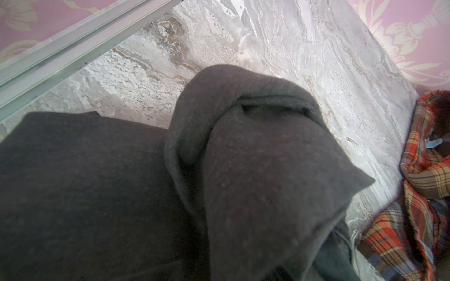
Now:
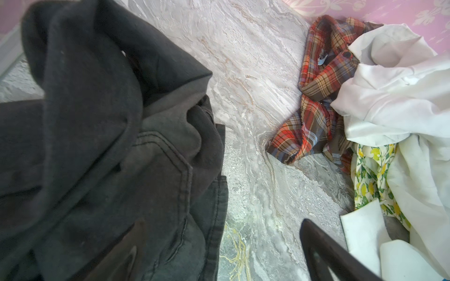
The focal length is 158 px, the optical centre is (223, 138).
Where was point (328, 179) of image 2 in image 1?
out of view
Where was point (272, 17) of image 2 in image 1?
[382, 74]
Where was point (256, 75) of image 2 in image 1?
[357, 140]
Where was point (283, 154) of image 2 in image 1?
[395, 274]
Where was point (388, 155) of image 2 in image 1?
out of view
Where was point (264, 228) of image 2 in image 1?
out of view
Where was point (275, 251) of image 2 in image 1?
out of view
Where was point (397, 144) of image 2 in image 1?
out of view
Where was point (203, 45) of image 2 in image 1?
[308, 87]
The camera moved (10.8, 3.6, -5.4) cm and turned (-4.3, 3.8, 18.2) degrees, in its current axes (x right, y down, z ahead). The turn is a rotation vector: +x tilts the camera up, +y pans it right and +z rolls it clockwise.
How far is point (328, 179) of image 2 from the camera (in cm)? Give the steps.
Same point in image 1: out of view, so can't triangulate
Depth by eye: about 30.3 cm
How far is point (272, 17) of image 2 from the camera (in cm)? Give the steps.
Same point in image 1: (382, 74)
Lens distortion: small, but non-square pixels can throw off triangulation
Depth by eye: about 34.0 cm
